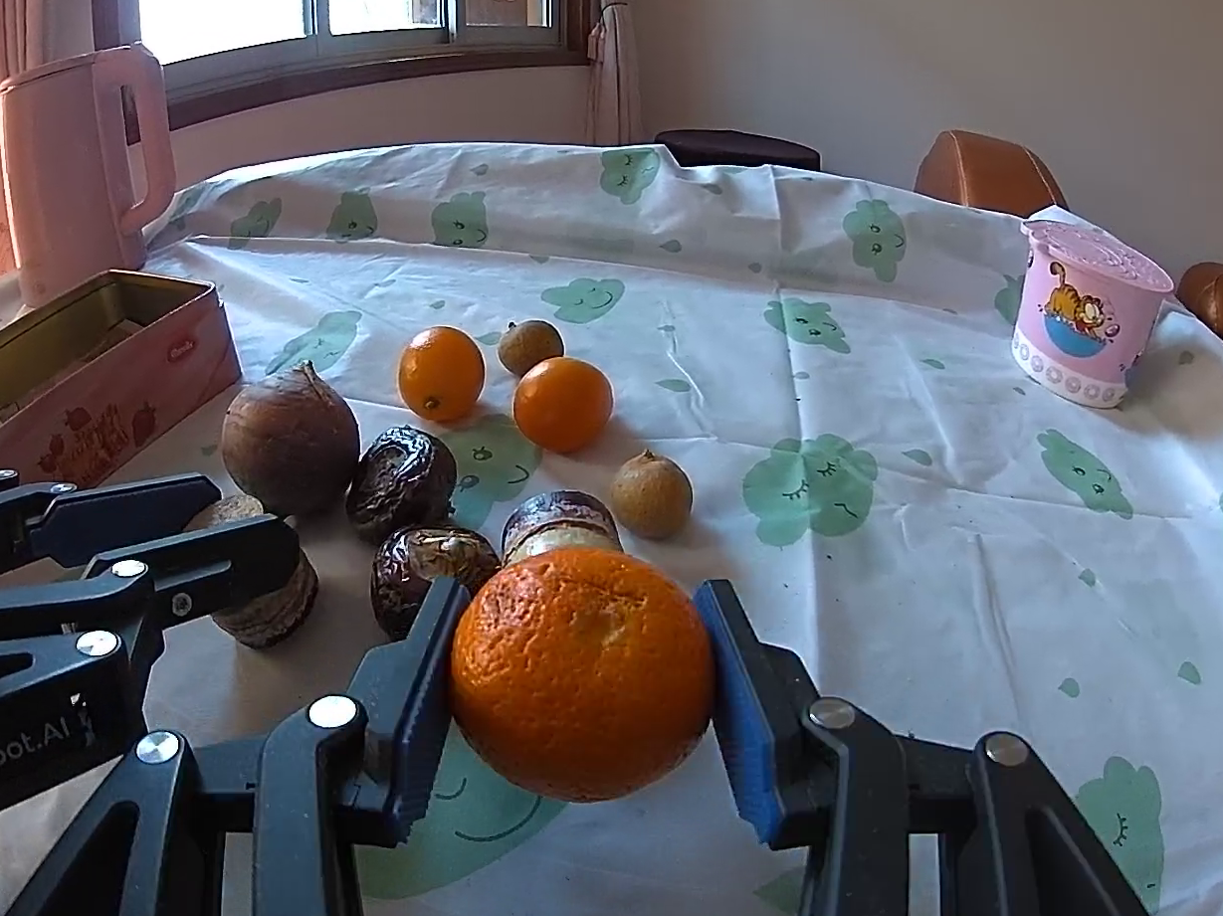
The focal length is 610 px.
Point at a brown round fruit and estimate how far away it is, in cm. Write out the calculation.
Pixel: (532, 341)
Edges: (499, 358), (555, 329)
Apparent span = √((555 − 499)² + (358 − 329)²) = 63 px
True span ≈ 2.7 cm
Depth = focal length × true span ÷ apparent span = 610 × 2.7 ÷ 63 = 26.1 cm
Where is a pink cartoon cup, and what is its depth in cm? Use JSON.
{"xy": [1092, 296], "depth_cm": 22.9}
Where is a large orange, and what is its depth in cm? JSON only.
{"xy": [582, 660], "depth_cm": 8.5}
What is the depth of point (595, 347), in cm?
28.6
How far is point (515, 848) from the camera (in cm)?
10.9
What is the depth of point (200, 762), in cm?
6.4
